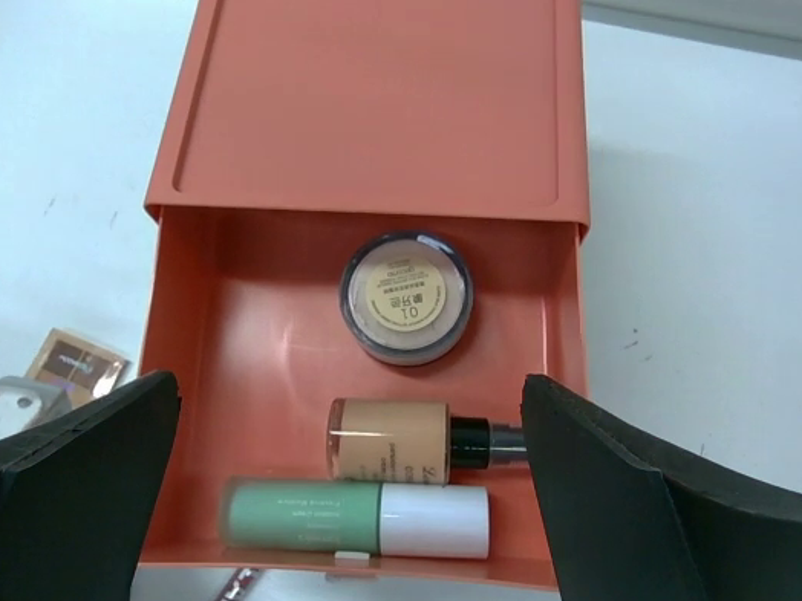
1. sideways move needed to align with the foundation bottle at (x=403, y=439)?
Right by 1.9 cm
2. Which way, and how far, should the hand shift sideways to be centered on the round compact at (x=406, y=297)?
Right by 2.2 cm
3. Along the approach axis only, how far from the fingertips to the round compact at (x=406, y=297)?
Approximately 10.3 cm
4. Am I, at my fingertips, closer than 6 cm to the mint tube at (x=357, y=517)? Yes or no?
No
5. How far forward, along the gripper's axis, is the foundation bottle at (x=403, y=439) from the tips of the jaws?
Approximately 4.1 cm
